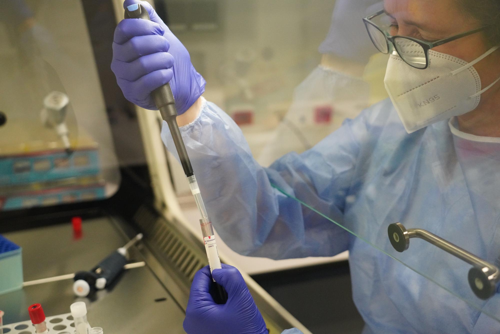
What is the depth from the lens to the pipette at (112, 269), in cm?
94.3
